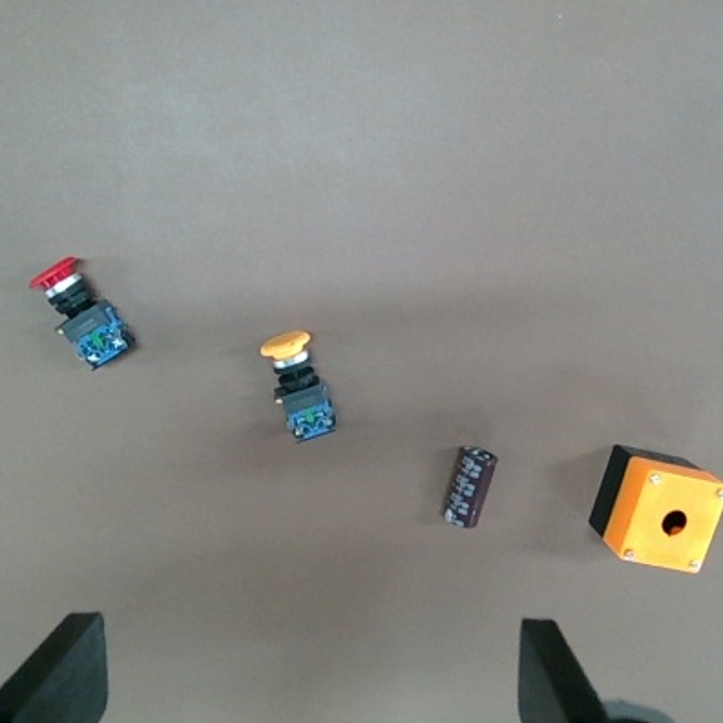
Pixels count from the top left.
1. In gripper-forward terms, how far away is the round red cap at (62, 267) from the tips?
about 35.4 cm
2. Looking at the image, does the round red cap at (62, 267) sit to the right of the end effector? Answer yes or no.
no
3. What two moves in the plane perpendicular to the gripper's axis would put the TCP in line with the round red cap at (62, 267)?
20.2 cm to the left; 9.9 cm up
